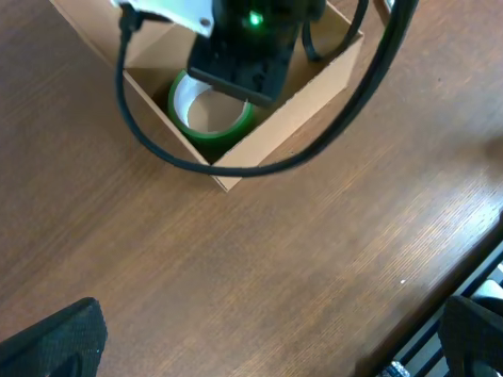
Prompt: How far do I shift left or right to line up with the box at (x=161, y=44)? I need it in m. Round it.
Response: left by 0.11

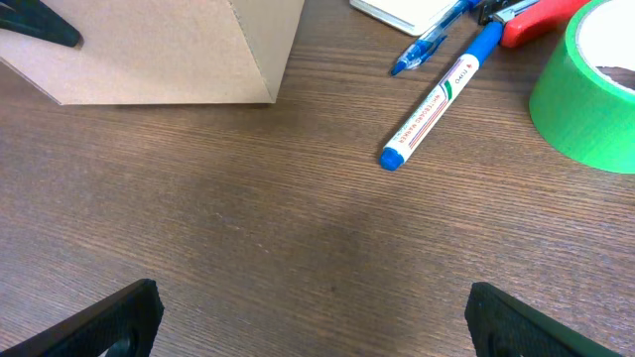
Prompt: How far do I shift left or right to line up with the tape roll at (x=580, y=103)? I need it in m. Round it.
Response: right by 0.14

